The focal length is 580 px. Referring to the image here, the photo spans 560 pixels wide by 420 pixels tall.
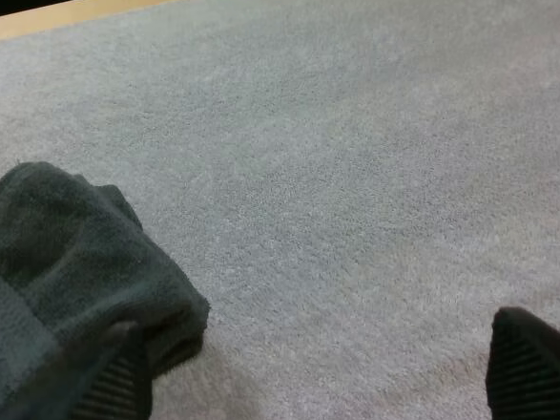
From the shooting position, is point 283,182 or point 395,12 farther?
point 395,12

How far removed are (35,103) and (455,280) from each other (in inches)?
15.24

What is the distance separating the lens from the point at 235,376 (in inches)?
13.06

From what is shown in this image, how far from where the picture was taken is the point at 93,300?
309 millimetres

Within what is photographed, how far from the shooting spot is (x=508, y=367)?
9.2 cm

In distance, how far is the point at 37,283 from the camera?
1.066ft

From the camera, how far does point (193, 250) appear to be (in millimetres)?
398

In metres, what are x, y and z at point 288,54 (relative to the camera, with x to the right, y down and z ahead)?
(0.008, -0.149, 0.559)

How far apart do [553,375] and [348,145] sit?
0.39 m

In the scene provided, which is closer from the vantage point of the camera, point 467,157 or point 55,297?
point 55,297

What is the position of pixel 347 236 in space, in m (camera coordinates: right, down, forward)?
(0.047, 0.018, 0.400)

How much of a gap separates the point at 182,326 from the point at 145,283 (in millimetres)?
32

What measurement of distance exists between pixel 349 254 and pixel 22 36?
16.73 inches

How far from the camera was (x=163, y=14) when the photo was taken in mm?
618

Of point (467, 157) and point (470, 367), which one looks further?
point (467, 157)

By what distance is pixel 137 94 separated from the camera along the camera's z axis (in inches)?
20.66

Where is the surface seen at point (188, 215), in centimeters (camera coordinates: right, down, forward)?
(-6.6, 0.4, 42.2)

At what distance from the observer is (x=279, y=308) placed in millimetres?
361

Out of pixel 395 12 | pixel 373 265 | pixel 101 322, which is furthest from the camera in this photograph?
pixel 395 12

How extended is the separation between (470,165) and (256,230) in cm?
17.2

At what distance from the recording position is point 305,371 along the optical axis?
0.33 meters

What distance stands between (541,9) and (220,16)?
328 millimetres

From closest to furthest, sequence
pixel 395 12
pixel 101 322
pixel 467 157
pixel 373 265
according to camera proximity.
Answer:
pixel 101 322 < pixel 373 265 < pixel 467 157 < pixel 395 12
